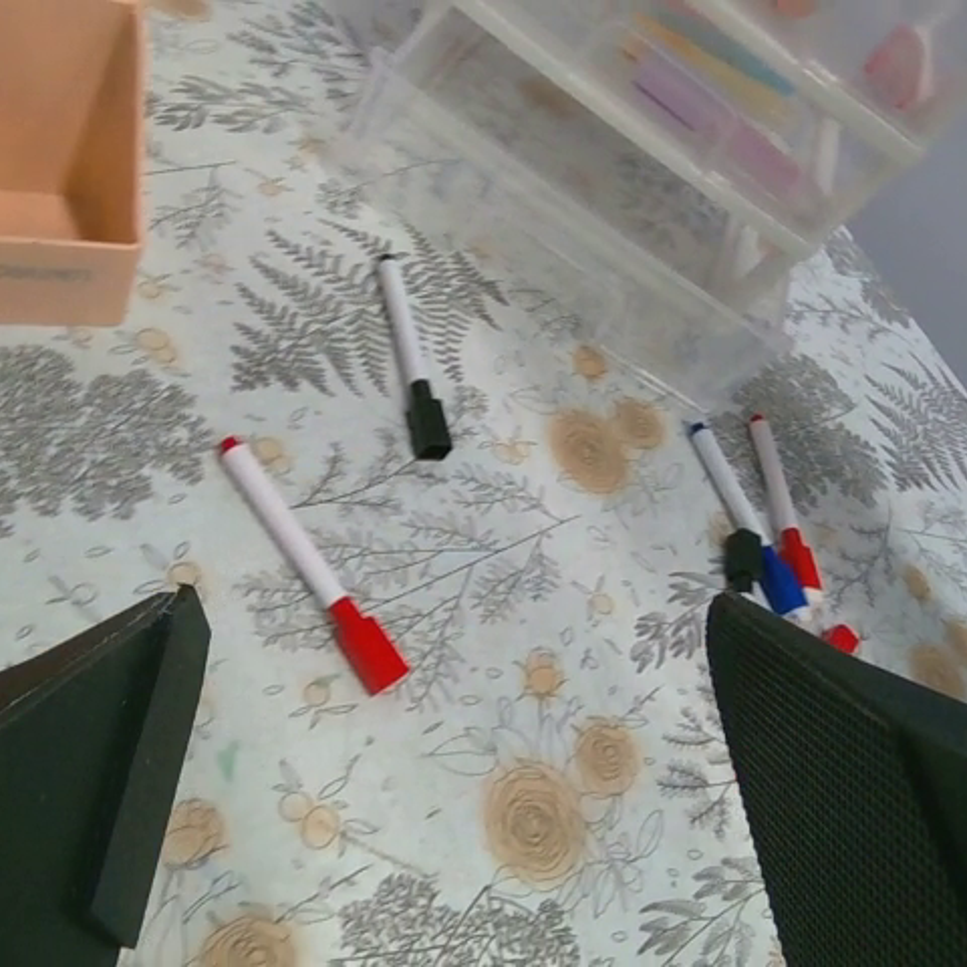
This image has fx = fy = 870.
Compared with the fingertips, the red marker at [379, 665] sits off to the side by 2.6 cm to the left.
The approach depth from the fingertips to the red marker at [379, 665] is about 6.1 cm.
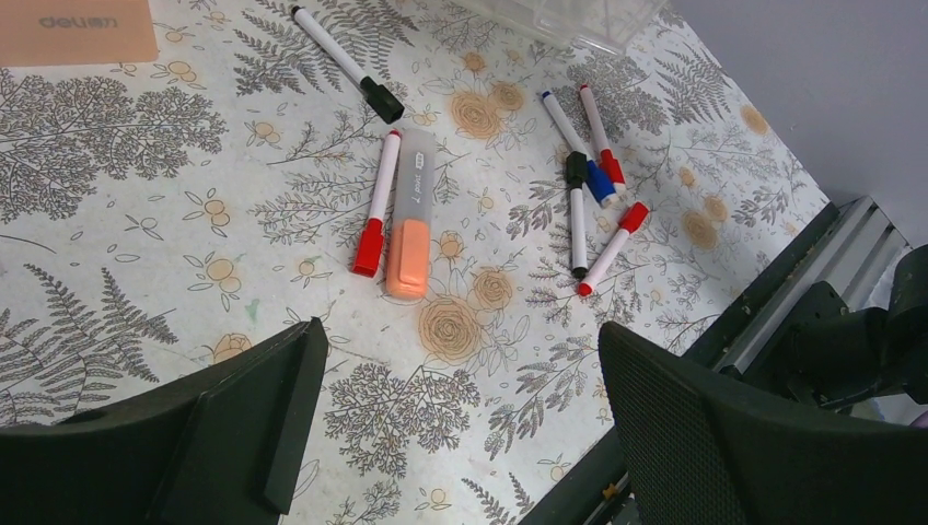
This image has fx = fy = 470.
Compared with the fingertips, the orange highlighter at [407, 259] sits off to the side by 3.1 cm to the left.
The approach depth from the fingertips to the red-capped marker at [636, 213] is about 18.9 cm.
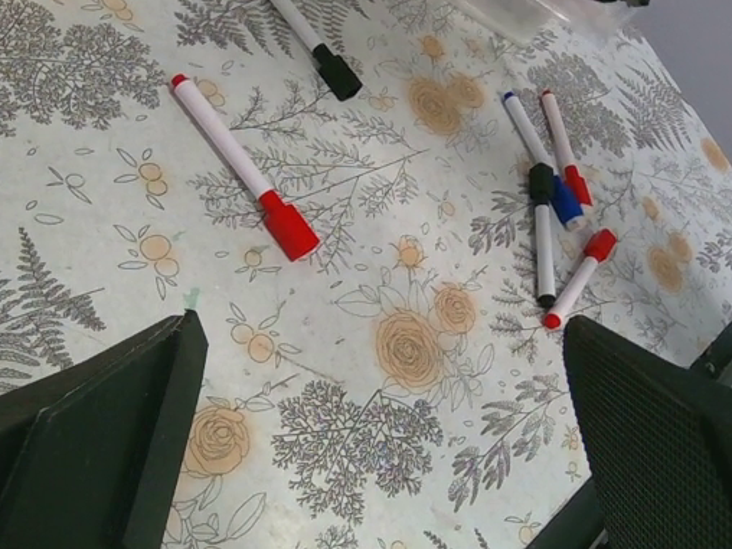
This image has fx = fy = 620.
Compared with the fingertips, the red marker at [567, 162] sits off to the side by 13.1 cm to the right.
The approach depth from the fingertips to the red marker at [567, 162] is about 25.3 cm.
